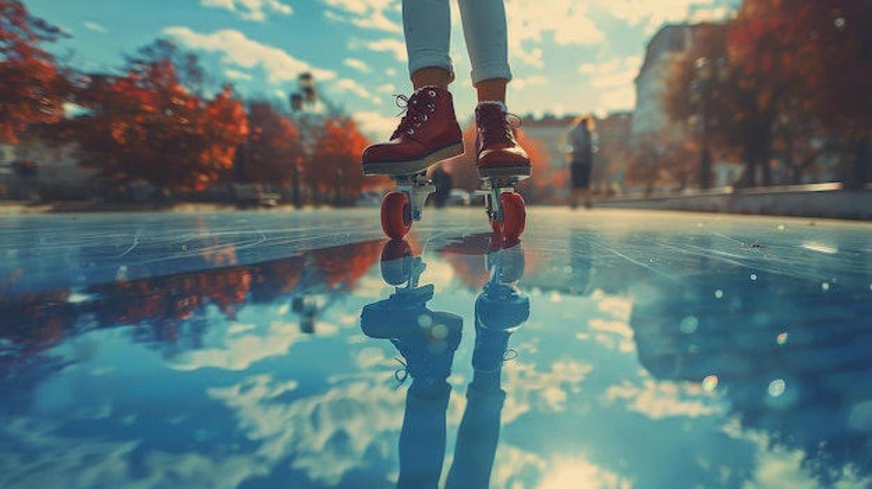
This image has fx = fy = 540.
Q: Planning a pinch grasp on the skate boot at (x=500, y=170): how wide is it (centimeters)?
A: ~10.0 centimeters
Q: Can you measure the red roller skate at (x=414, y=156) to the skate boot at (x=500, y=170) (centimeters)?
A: ~15.9 centimeters
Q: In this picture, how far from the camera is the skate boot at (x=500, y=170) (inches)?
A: ~38.4 inches
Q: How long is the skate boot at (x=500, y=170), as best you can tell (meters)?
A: ~0.259 meters
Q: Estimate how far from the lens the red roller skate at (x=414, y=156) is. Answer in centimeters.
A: ~98.2 centimeters
